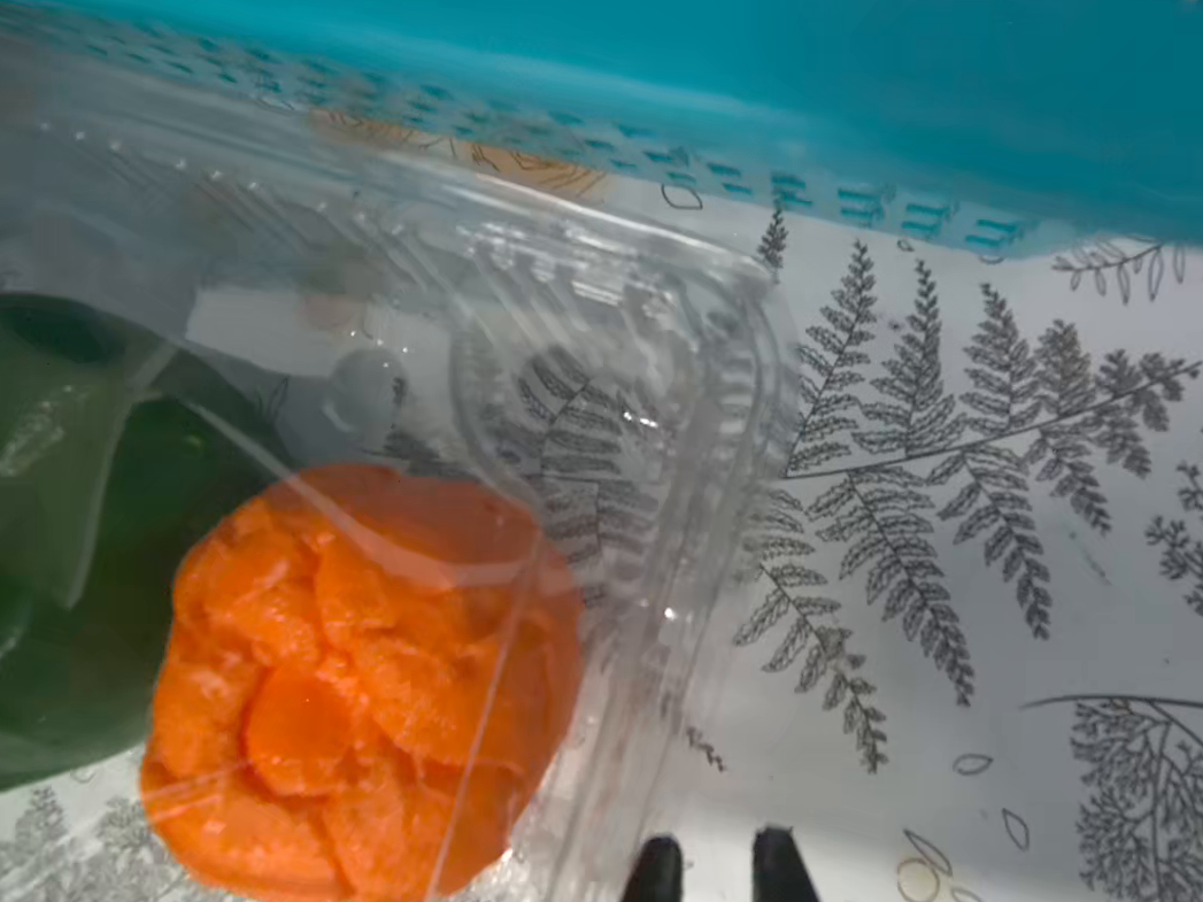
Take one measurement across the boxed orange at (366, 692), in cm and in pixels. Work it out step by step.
Actual size: about 6.1 cm
Endpoints: (166, 654), (567, 731)
Apparent size = sqrt((567 - 166)^2 + (731 - 654)^2) = 408 px
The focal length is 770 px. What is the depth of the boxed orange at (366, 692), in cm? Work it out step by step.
Depth = focal length * actual size / apparent size = 770 * 6.1 / 408 = 11.5 cm
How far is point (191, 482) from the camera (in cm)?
12.9
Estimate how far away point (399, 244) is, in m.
0.170
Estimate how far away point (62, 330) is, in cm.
12.5
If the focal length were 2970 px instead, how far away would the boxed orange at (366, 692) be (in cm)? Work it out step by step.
Depth = focal length * actual size / apparent size = 2970 * 6.1 / 408 = 44.4 cm
